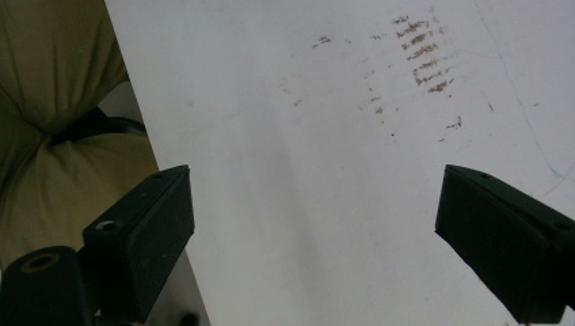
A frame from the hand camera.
In the depth comparison of point (128,137) and point (250,40), the closer one is point (250,40).
The z-distance from the camera to point (265,245) is 0.235 metres.
Between point (258,101) and point (128,137), the distance is 0.256 metres.
Looking through the camera, point (231,107) is about 0.242 metres away.
The z-distance from the camera to point (422,216) is 0.240 metres.
